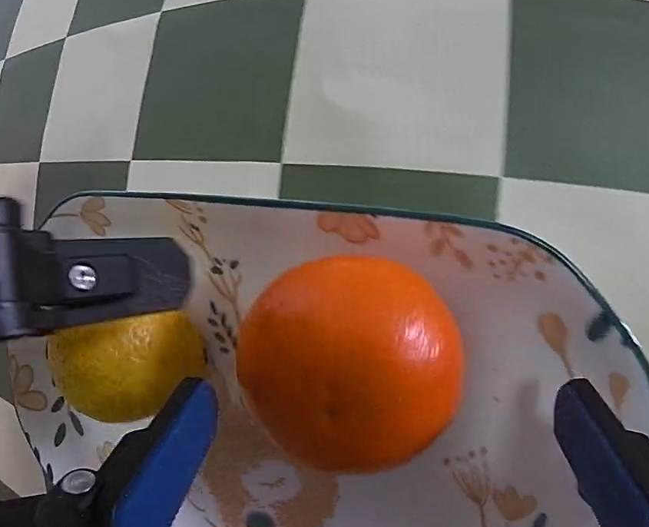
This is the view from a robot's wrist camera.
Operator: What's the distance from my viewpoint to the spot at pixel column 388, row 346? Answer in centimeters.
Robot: 10.9 cm from the camera.
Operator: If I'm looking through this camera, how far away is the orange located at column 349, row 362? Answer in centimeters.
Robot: Its depth is about 10.9 cm.
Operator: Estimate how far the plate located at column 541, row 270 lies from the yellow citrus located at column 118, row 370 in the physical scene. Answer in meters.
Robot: 0.124 m
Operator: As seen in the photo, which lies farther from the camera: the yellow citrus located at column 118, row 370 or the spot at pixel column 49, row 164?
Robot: Probably the spot at pixel column 49, row 164.
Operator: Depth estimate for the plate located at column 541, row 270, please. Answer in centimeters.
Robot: Estimated at 11.6 cm.
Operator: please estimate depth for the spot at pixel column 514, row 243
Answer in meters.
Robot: That's 0.117 m.
